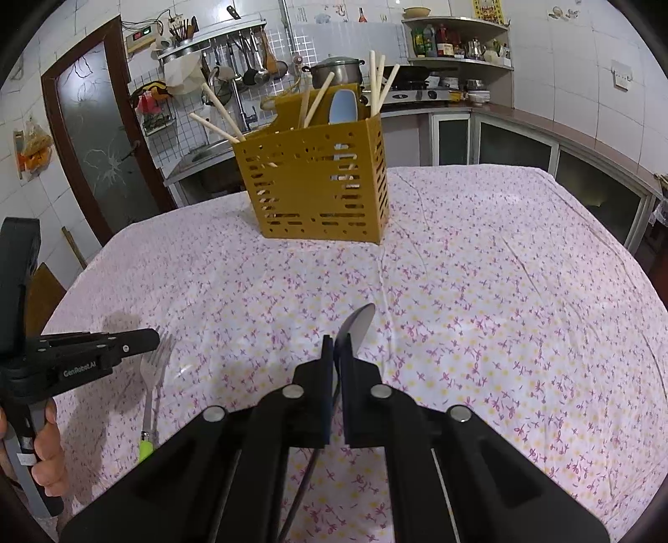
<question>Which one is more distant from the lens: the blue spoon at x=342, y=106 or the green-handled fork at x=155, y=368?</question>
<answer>the blue spoon</answer>
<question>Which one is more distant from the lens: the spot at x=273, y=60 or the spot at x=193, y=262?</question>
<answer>the spot at x=273, y=60</answer>
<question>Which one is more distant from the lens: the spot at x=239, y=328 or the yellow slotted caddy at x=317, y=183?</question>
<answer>the yellow slotted caddy at x=317, y=183</answer>
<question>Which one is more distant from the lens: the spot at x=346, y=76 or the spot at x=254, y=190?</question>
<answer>the spot at x=346, y=76</answer>
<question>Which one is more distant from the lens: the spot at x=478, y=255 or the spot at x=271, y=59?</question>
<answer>the spot at x=271, y=59</answer>
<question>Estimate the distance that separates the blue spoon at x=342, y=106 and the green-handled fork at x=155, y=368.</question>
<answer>13.2 in</answer>
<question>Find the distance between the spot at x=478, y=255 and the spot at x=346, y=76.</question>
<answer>44.7 in</answer>
